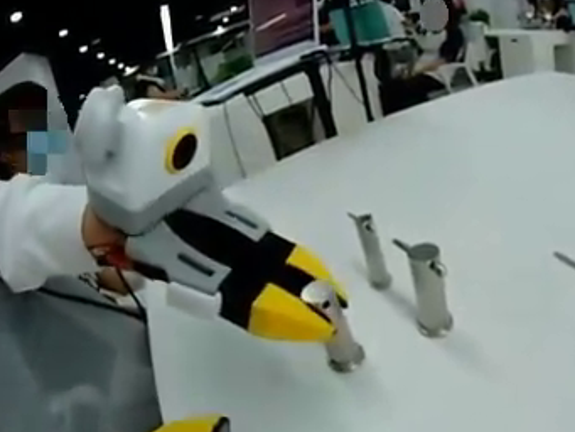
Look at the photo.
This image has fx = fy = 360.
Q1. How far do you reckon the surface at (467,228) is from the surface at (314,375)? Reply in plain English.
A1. Approximately 195mm.

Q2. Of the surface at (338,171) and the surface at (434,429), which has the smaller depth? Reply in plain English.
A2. the surface at (434,429)

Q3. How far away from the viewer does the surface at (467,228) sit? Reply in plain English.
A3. The surface at (467,228) sits about 301mm away.

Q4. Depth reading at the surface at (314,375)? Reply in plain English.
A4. Somewhere near 225mm.

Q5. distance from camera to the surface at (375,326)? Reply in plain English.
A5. Depth: 243mm.

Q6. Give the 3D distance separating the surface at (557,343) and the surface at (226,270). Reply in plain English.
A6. approx 208mm

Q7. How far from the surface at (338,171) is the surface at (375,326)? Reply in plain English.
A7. My estimate is 321mm.

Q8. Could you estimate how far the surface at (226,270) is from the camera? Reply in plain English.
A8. I'd estimate 200mm.

